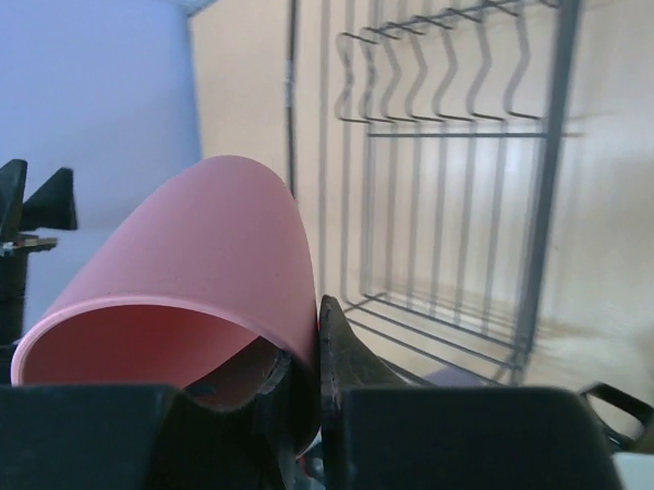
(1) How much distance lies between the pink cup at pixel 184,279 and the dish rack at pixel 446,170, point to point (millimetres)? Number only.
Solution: 377
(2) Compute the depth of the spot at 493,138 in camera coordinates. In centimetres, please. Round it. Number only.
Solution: 39
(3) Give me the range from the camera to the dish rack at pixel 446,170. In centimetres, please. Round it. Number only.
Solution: 43
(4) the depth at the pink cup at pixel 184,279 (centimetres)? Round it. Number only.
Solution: 10
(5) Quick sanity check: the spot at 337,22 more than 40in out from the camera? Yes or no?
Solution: No
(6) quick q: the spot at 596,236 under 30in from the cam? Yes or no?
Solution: Yes
